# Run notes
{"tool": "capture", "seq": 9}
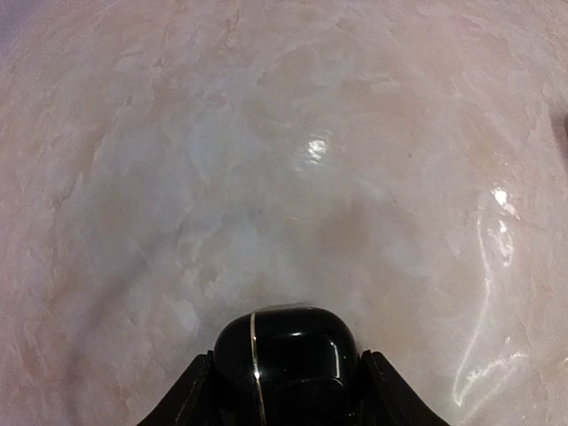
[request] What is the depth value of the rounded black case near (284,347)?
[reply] 3.1 in.
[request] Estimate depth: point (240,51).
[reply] 5.6 in.
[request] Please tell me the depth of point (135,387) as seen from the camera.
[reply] 3.9 in.
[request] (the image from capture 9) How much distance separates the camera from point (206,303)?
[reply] 4.3 in.
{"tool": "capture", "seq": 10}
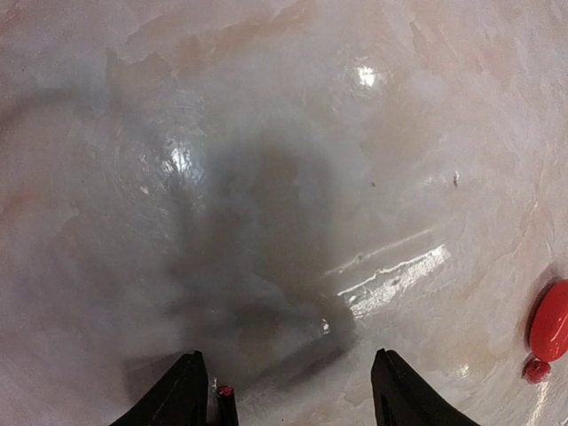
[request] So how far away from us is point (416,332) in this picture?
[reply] 4.4 in.
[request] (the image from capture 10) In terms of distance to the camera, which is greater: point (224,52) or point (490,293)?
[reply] Point (490,293).
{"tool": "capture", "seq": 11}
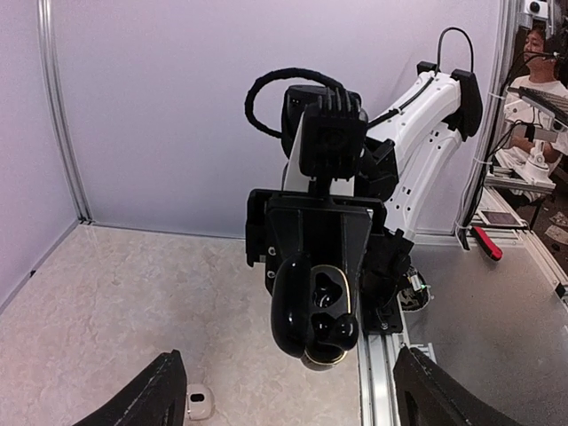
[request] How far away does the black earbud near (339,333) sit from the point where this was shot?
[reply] 5.0 in.
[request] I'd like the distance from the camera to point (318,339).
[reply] 5.1 in.
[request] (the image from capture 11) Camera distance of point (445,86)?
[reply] 14.6 in.
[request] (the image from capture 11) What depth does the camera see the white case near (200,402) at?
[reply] 13.9 in.
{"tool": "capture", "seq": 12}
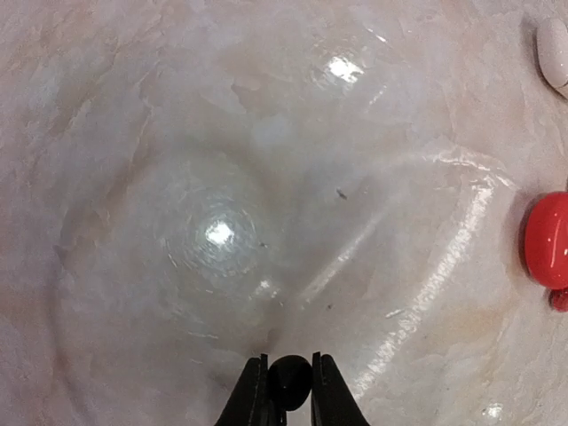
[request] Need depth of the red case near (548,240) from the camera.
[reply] 4.2 in.
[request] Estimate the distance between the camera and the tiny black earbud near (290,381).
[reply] 3.0 in.
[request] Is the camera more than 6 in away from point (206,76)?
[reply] No.
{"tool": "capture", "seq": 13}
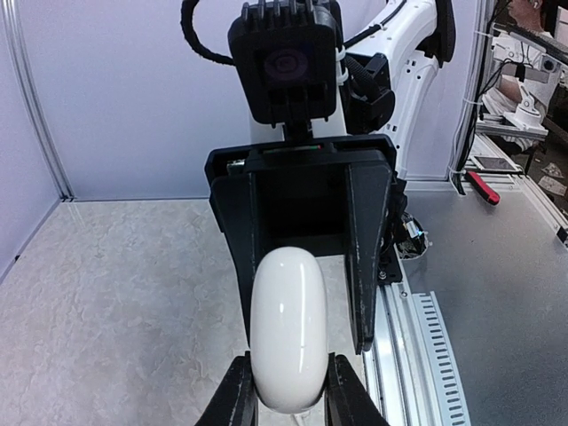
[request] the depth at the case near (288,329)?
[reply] 3.1 in.
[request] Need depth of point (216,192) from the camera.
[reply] 5.6 in.
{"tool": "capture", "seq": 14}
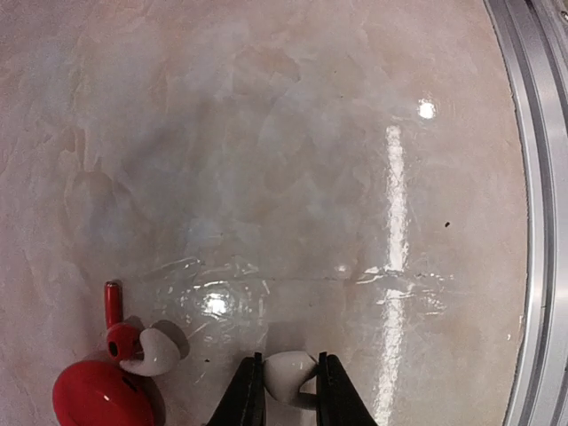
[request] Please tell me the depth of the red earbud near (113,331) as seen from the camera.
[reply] 4.1 in.
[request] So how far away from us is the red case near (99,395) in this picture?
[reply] 3.7 in.
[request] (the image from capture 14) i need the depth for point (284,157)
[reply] 4.8 in.
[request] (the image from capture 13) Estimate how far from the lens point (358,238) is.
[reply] 4.7 in.
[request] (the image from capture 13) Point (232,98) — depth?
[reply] 23.7 in.
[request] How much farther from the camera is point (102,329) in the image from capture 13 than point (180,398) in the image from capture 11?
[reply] 12.4 in.
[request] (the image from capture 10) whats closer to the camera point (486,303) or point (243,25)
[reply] Point (243,25).
